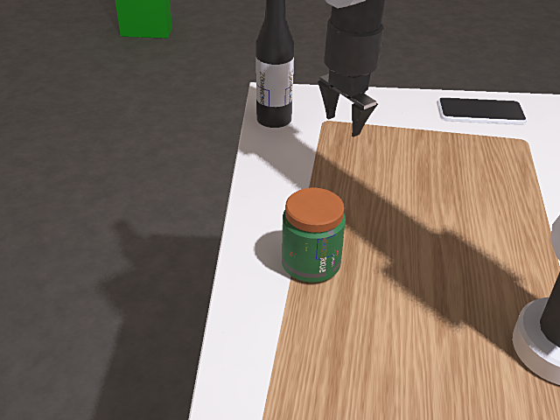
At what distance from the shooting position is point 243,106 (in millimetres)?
2838

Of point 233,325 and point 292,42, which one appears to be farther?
point 292,42

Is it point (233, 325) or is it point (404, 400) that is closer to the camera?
point (404, 400)

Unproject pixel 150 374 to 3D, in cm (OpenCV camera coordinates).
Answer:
(-34.7, 44.4, 174.2)

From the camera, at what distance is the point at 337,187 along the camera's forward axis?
37.49 inches

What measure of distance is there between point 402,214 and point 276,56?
1.028ft

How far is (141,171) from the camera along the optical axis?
96.54 inches

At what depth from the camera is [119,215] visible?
2252 millimetres

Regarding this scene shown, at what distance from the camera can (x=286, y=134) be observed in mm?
1062

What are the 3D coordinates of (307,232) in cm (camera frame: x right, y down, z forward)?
(3.2, 2.6, 75.0)

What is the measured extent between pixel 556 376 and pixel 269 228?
1.297 ft

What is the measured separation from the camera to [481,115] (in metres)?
1.103

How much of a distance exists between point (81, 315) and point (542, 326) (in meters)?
1.491

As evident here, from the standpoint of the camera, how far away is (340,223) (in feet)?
2.507

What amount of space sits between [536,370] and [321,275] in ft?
0.858

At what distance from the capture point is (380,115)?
3.654ft

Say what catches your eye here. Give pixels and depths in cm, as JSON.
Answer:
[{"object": "phone", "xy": [481, 110], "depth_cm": 111.4}, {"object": "jar", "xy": [312, 234], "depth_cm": 74.9}]
